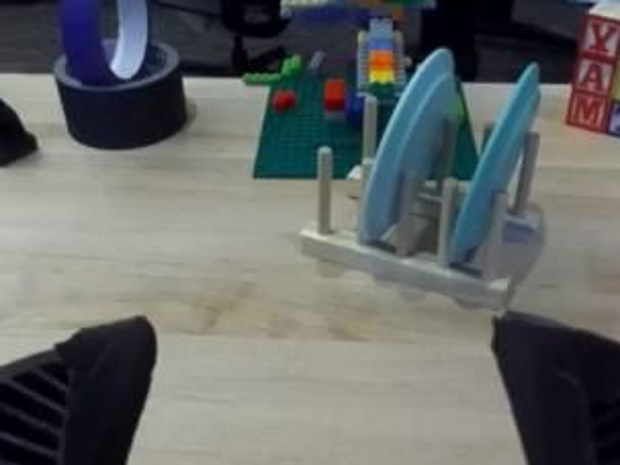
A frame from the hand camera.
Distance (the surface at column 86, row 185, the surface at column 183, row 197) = 71 millimetres
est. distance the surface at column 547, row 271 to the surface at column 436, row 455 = 154 millimetres
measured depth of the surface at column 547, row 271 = 442 millimetres
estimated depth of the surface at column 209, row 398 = 370 millimetres
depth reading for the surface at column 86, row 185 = 527 millimetres
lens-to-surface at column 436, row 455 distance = 339 millimetres
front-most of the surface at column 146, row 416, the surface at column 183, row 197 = the surface at column 146, row 416
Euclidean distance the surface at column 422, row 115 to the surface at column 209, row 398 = 181 millimetres
